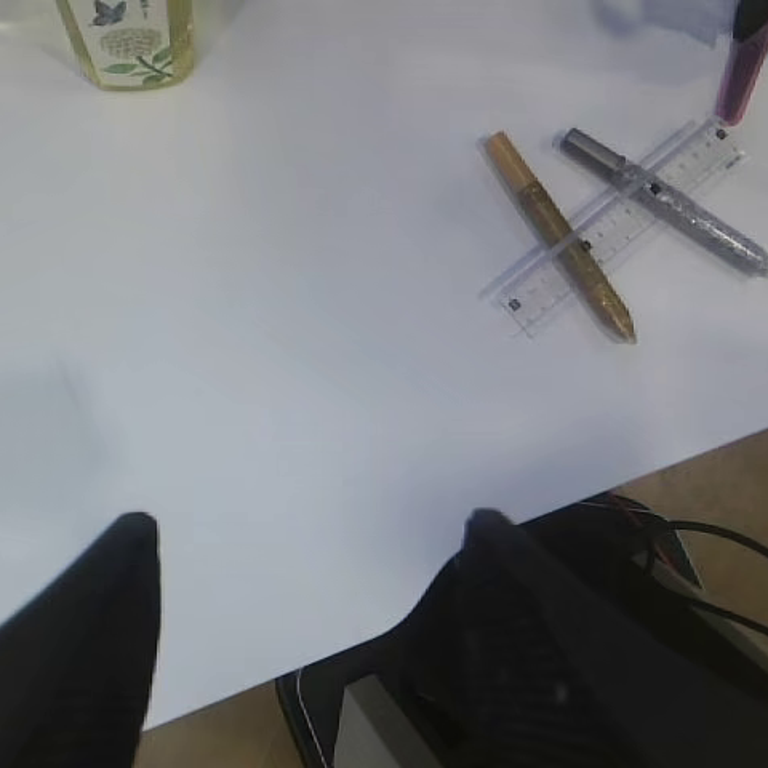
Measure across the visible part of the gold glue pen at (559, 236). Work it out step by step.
Real size ≈ 13.0 cm
Endpoints: (491, 137), (632, 343)
Size in pixels = sqrt((632 - 491)^2 + (343 - 137)^2) = 250 px
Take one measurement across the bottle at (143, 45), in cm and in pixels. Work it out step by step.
Real size ≈ 5.7 cm
Endpoints: (72, 45), (192, 45)
Size in pixels = 192 - 72 = 120 px
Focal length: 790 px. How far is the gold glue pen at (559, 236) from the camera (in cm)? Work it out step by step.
Distance from the camera = focal length * real size / size in pixels = 790 * 13.0 / 250 = 41.1 cm
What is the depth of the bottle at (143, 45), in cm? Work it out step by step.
Distance from the camera = focal length * real size / size in pixels = 790 * 5.7 / 120 = 37.5 cm
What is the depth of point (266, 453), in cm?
38.8
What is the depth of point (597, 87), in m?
0.434
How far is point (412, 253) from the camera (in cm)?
41.1
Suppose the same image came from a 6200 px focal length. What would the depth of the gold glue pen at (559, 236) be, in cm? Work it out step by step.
Distance from the camera = focal length * real size / size in pixels = 6200 * 13.0 / 250 = 322.4 cm
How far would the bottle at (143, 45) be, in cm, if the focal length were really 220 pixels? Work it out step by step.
Distance from the camera = focal length * real size / size in pixels = 220 * 5.7 / 120 = 10.4 cm
